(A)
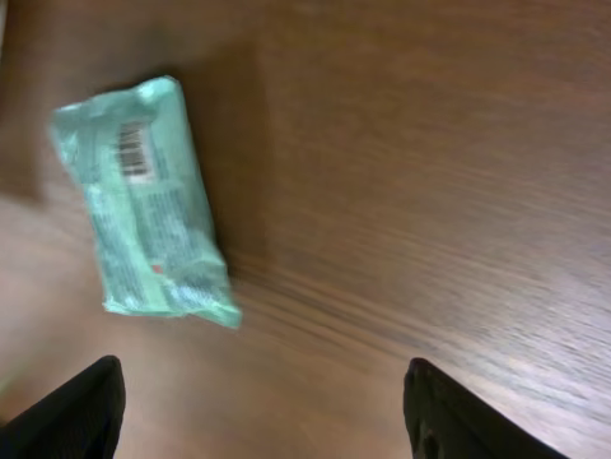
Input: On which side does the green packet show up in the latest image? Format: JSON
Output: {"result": "left"}
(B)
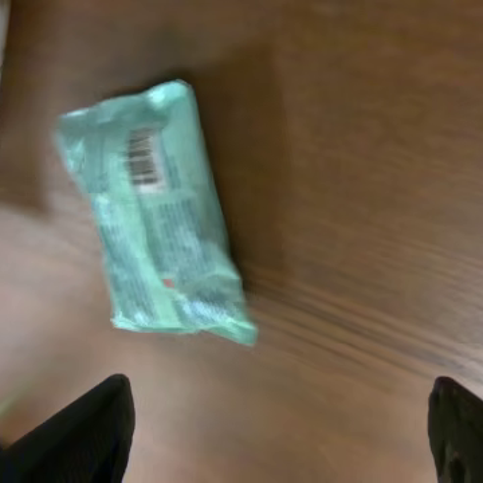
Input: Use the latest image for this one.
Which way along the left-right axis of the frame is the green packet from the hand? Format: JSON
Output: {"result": "left"}
